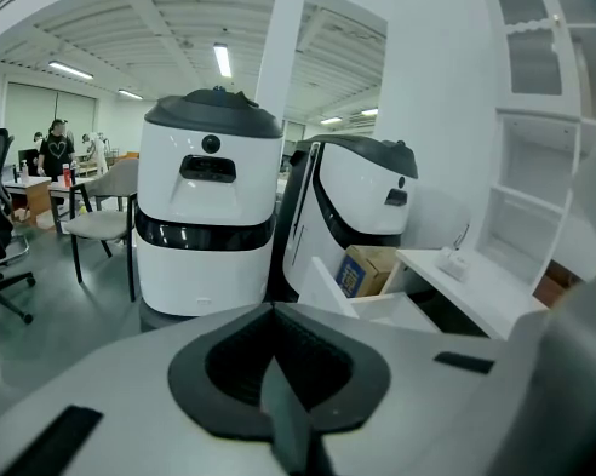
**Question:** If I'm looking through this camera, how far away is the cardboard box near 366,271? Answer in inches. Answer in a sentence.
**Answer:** The depth of the cardboard box near 366,271 is 19.9 in.

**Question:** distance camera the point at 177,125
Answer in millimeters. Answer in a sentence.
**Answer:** The camera sees the point at 177,125 at a depth of 382 mm.

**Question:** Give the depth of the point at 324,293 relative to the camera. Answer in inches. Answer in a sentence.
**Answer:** The distance between the lens and the point at 324,293 is 11.7 in.

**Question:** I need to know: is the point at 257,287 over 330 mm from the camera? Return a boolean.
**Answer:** True

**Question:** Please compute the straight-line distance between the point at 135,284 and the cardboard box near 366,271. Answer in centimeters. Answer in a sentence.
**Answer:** The straight-line distance between the point at 135,284 and the cardboard box near 366,271 is 122.0 cm.

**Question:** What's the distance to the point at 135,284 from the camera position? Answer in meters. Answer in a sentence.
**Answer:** The point at 135,284 sits 0.840 m from the camera.

